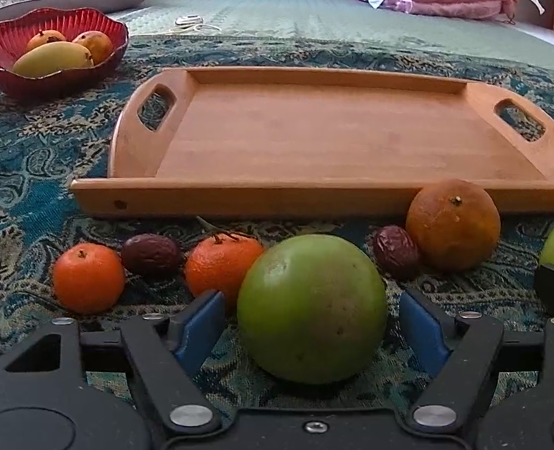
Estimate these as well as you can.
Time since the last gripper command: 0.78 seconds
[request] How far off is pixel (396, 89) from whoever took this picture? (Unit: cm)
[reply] 43.7 centimeters
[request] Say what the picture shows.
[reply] A dark gripper is in front of a row of fruit and an empty wooden tray on a patterned cloth.
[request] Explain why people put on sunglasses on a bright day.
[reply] People put on sunglasses to protect their eyes from glare and strong sunlight.
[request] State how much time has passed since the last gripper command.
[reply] 0.78 seconds have passed since the last gripper command.
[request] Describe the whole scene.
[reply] Several fruits, including a round green one, small orange ones and wrinkled dark red ones, lie on a patterned teal cloth in front of an empty wooden tray. A red bowl holding more fruit sits at the upper left. The black and blue parts of a gripper are visible along the bottom.
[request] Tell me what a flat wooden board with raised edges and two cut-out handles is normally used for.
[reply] It is normally used for carrying or serving food and drinks.
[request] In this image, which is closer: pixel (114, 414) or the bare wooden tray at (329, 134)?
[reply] Pixel (114, 414)
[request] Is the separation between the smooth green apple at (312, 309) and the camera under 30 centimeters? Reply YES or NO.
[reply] YES
